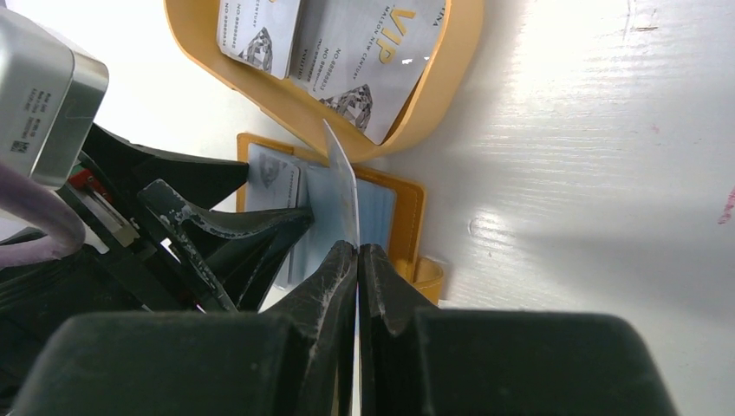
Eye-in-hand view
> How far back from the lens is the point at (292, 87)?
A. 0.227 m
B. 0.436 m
A
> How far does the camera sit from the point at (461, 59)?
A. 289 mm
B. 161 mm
B
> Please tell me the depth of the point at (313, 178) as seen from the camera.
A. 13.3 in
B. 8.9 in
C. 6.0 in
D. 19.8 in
B
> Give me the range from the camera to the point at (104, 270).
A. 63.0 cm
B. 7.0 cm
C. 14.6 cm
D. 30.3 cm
C
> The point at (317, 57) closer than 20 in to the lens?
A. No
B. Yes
B
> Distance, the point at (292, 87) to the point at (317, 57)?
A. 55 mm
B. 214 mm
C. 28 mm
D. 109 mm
C
